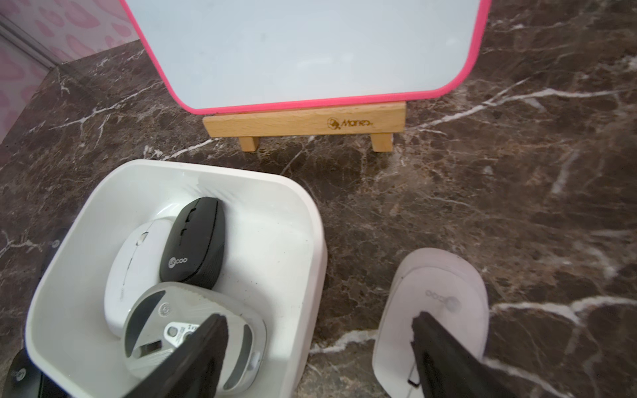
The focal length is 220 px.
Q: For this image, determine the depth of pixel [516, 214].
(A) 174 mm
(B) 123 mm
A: A
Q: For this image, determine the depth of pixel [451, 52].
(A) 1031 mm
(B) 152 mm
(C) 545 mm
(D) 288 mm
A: B
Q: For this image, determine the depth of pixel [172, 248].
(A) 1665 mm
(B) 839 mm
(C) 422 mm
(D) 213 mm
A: D
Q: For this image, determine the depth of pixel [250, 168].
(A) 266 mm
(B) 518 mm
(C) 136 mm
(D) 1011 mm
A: A
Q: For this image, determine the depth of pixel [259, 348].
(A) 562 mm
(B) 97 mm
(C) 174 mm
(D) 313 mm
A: C
